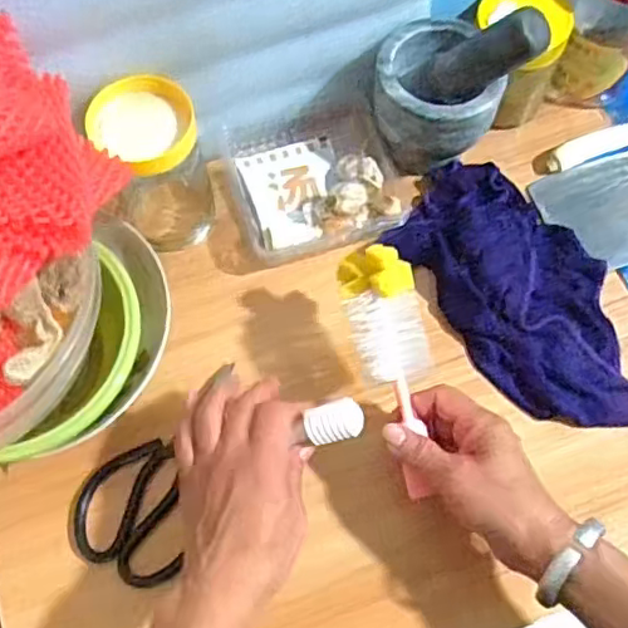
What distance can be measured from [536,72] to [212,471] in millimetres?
452

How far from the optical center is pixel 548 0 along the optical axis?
1.980 ft

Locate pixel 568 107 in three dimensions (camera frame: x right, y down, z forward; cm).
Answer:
(26.1, -21.2, 73.5)

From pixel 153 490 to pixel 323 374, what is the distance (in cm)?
16.5

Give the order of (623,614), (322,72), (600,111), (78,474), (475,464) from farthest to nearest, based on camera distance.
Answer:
(600,111)
(322,72)
(78,474)
(475,464)
(623,614)

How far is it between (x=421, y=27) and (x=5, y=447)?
473 millimetres

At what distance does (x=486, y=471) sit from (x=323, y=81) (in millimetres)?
373

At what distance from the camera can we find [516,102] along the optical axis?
66.5 cm

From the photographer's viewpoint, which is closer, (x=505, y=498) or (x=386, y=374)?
(x=505, y=498)

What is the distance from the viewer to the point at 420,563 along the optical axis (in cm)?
53.3

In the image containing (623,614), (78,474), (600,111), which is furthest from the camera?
(600,111)

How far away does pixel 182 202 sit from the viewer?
634mm

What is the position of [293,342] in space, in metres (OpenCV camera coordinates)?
(-0.018, 0.024, 0.597)

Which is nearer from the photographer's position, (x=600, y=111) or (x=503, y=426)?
(x=503, y=426)

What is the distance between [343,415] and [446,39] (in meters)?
0.340

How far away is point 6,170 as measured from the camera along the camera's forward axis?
0.432 metres

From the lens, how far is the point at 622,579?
0.405 metres

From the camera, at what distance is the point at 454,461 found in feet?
1.524

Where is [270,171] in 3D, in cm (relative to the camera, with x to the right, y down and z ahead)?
(-3.9, -12.9, 63.8)

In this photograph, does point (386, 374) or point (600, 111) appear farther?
point (600, 111)

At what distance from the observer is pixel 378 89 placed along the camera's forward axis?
63.2 cm

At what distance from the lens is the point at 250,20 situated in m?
0.591

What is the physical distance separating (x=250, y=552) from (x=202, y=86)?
0.391 metres
